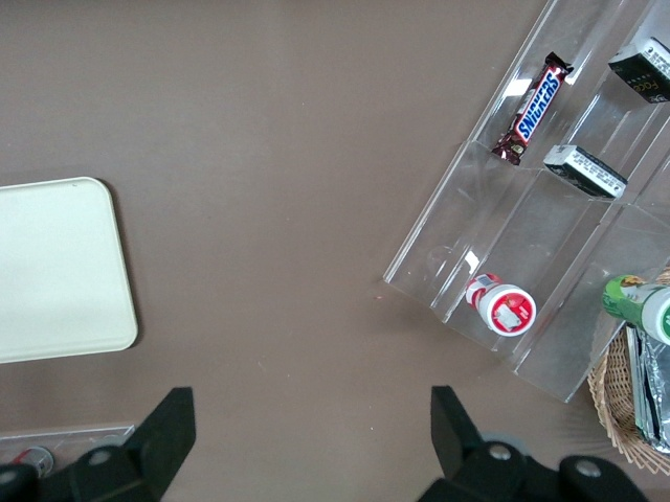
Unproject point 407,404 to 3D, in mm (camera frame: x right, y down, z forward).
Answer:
(103, 244, 649)

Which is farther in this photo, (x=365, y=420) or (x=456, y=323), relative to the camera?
(x=365, y=420)

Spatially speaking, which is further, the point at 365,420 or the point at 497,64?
the point at 365,420

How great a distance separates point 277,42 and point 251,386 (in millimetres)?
508

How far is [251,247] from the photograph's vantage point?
2.029 feet

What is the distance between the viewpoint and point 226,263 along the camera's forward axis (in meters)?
0.622

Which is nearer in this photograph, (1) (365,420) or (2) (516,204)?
(2) (516,204)

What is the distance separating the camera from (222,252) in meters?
0.620

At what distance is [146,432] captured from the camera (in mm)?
114

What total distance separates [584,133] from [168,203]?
0.590m

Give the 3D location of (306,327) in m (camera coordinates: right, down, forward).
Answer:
(-0.054, 0.122, 0.634)

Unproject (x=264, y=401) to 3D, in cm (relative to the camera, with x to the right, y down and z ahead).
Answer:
(-12.0, 24.0, 64.9)

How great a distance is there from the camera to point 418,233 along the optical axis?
23.85 inches

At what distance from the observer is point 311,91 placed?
0.587 metres

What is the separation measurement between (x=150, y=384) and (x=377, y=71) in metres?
0.581

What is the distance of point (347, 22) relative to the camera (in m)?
0.573

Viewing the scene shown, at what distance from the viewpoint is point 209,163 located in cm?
60.2

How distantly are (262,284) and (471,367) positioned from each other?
34.5 cm

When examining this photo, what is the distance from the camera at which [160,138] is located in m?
0.598

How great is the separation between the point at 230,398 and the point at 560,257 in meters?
0.538

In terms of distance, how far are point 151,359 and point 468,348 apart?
48.9cm
